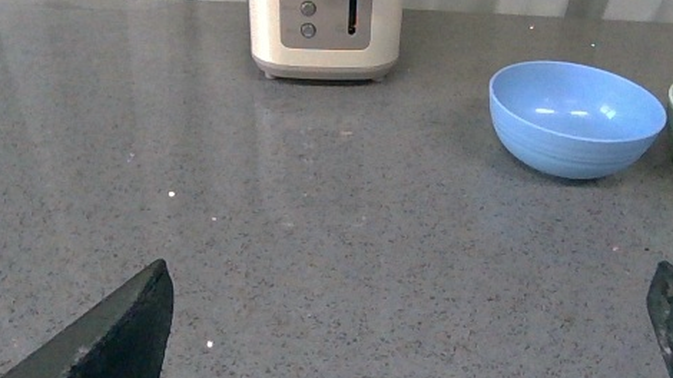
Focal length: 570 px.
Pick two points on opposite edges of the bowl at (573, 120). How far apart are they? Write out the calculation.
True size ≈ 12.8 cm
Edges: (493, 120), (665, 120)
Size in the image = 665 − 493 = 172 px
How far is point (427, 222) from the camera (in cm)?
40.0
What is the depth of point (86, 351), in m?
0.074
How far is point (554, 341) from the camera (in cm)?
31.6
